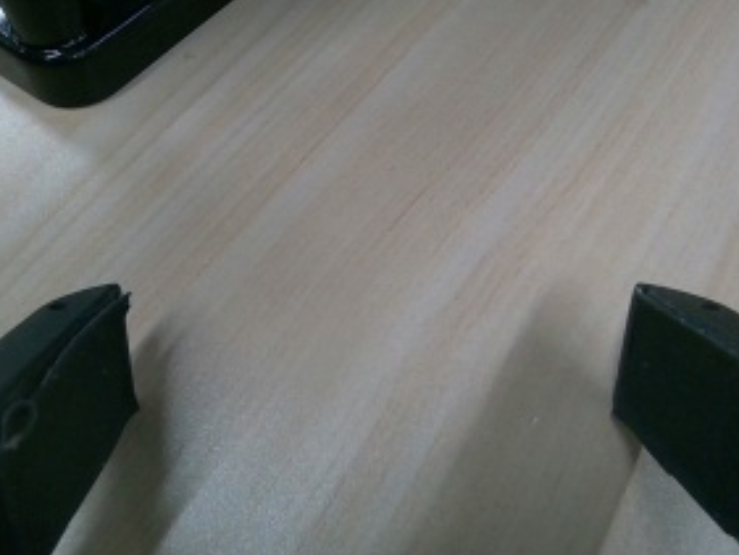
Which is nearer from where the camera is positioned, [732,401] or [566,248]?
[732,401]

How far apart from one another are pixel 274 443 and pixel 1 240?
0.069 metres

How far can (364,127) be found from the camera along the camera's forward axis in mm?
130

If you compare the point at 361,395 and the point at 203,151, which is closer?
the point at 361,395

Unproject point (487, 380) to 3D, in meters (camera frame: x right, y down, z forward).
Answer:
(0.021, 0.018, 0.105)

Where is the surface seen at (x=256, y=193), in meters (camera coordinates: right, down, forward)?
(-0.024, -0.018, 0.119)

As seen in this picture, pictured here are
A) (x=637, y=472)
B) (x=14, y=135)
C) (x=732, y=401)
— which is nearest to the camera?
(x=732, y=401)

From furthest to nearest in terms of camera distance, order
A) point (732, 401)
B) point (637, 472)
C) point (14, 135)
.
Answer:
point (14, 135)
point (637, 472)
point (732, 401)

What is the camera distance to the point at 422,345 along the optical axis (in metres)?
0.107

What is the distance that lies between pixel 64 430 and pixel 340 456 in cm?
4.6

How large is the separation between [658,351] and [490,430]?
31 millimetres

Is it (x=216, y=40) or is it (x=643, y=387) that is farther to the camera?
(x=216, y=40)

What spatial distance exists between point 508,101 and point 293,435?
91 millimetres

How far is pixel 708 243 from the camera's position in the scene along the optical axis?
123mm

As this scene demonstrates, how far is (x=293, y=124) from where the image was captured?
0.422 feet

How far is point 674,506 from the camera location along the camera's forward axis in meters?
0.098

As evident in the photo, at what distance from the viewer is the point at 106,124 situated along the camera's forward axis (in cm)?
12.4

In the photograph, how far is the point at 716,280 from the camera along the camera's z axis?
11.9 centimetres

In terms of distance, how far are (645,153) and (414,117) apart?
2.05 inches

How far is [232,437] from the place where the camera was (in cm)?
9.6

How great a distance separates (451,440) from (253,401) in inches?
1.37

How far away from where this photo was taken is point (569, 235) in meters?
0.121

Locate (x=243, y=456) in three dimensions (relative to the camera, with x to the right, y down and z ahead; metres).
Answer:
(-0.021, 0.030, 0.095)
